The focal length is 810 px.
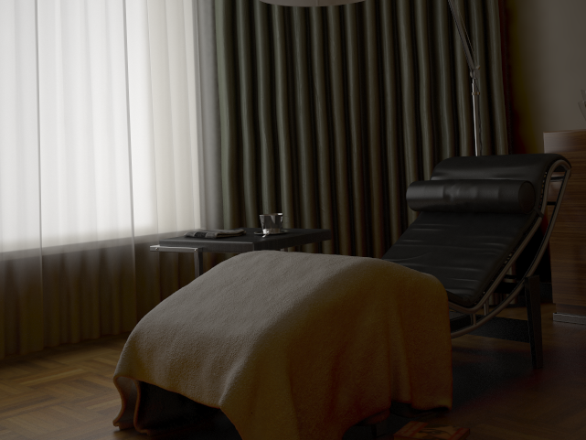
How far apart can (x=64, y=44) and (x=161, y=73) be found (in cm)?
54

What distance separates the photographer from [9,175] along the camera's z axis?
3610mm

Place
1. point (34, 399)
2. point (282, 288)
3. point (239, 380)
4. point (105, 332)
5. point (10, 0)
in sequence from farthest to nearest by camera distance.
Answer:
point (105, 332)
point (10, 0)
point (34, 399)
point (282, 288)
point (239, 380)

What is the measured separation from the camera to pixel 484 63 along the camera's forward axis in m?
4.17

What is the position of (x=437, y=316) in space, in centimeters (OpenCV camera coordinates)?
(46, 31, 262)

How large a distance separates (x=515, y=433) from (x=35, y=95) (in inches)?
97.3

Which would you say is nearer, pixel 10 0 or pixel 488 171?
pixel 488 171

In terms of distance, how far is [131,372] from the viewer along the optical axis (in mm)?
2525

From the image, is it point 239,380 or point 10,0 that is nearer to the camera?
point 239,380

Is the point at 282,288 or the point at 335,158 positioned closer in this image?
the point at 282,288

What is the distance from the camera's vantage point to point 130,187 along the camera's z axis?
3963mm

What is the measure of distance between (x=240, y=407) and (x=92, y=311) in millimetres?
1913

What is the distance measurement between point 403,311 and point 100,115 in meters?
2.01

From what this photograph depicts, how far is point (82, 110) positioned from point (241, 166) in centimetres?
91

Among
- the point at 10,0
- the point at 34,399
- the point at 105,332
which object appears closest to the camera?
the point at 34,399

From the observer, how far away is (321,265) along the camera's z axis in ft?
8.12

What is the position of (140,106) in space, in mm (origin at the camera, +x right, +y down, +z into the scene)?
(-758, -564, 4028)

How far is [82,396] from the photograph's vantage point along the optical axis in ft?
10.1

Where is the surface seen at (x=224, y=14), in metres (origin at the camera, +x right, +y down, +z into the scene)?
(-0.36, -1.08, 4.18)

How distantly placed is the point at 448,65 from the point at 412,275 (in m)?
1.93

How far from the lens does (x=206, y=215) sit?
4.27m

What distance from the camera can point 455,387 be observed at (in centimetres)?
289

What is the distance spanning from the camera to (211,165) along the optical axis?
4.31 m
